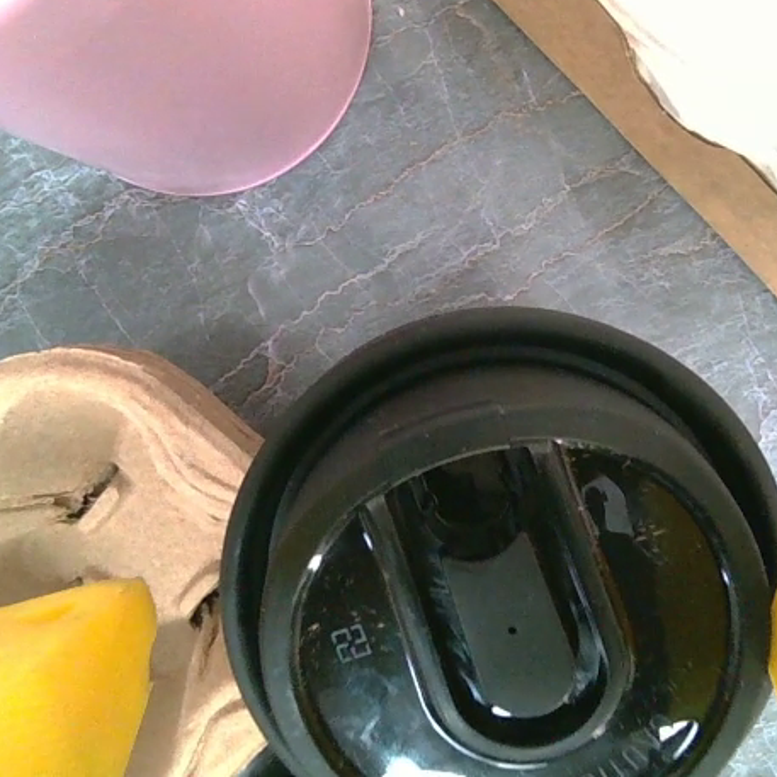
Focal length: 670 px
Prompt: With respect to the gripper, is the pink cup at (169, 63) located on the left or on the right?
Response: left

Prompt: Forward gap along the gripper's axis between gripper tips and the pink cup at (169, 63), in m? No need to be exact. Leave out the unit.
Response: 0.06

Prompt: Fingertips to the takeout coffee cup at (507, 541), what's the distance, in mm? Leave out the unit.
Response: 12

